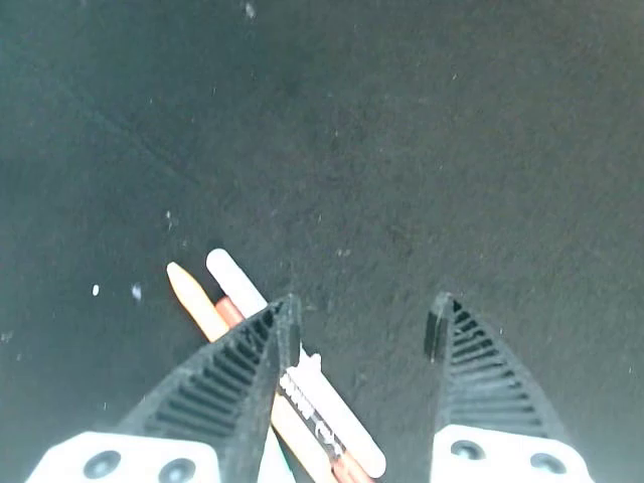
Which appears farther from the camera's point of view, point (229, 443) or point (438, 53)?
point (438, 53)

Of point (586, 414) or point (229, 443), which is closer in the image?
point (229, 443)

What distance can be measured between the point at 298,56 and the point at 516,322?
20.0 cm

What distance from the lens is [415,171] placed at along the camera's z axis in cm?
26.7

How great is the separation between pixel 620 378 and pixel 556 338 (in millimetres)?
46

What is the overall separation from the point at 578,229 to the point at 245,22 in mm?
231

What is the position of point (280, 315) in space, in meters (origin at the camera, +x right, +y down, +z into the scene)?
(-0.011, 0.023, 0.129)

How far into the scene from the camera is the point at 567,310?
269mm

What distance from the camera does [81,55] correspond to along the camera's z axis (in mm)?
257

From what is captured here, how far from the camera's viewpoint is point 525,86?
0.275 meters

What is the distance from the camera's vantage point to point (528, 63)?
0.904ft

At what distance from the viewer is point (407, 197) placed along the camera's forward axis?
0.871 ft

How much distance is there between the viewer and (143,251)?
0.252 metres

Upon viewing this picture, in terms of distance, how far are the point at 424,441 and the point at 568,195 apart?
0.167 m

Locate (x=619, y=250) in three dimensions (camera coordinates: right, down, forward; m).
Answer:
(0.180, 0.009, 0.274)

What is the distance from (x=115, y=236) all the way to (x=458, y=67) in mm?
220

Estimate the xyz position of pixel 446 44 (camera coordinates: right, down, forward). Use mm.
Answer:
(75, -113, 272)

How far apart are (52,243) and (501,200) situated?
0.255m

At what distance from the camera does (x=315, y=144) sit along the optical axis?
0.263m

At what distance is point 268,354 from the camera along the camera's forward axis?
11.3 cm
